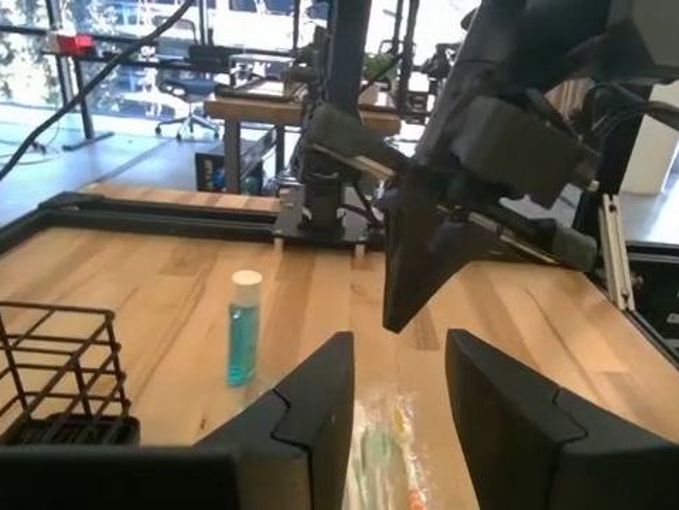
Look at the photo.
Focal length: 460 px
depth from camera for pixel (360, 31)
Use cm. Tell me briefly. Estimated at 48.0 centimeters.
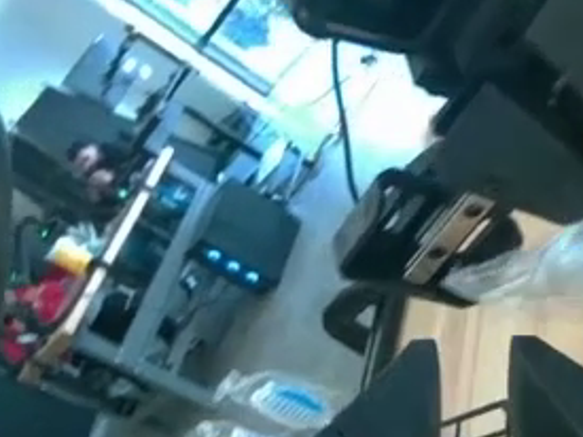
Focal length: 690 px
depth from camera for pixel (147, 404)
Use cm. Tell me briefly. Estimated at 406.0 centimeters.
